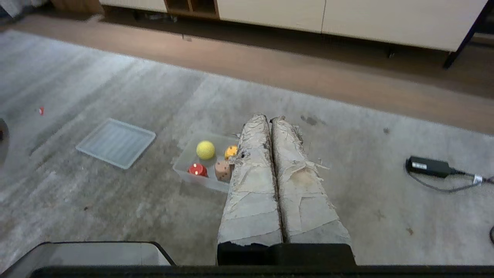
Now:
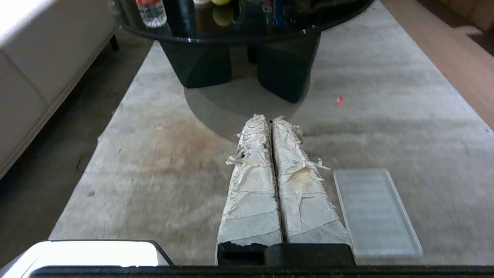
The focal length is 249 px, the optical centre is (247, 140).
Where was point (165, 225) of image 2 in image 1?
[77, 235]
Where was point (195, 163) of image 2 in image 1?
[95, 172]
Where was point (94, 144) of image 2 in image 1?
out of view
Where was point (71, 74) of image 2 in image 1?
out of view
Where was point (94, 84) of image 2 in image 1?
out of view
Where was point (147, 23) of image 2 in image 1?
out of view
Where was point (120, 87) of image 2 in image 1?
out of view
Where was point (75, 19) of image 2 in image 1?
out of view
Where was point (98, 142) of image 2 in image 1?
out of view
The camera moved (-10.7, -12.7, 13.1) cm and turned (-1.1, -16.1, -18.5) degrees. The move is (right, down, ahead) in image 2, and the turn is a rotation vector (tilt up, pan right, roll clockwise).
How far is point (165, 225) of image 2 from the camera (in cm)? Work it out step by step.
Match in image 1: (77, 235)
Lens distortion: small
Without the rotation = (77, 235) rotated by (1.1, 16.1, 18.5) degrees = (148, 177)
Parallax in y = 177 - 225 = -48 px
Pixels from centre = 177 - 140 = 37 px
Depth = (focal length * move down - pixels from centre * move ahead) / parallax = (249 * (-12.7) - 37 * 13.1) / (-48) = (-3162.3 - 484.7) / (-48) = -3647 / (-48) = 76.0 cm
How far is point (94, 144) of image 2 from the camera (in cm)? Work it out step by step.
Match in image 1: out of view, so can't triangulate
Estimated depth: about 100.6 cm
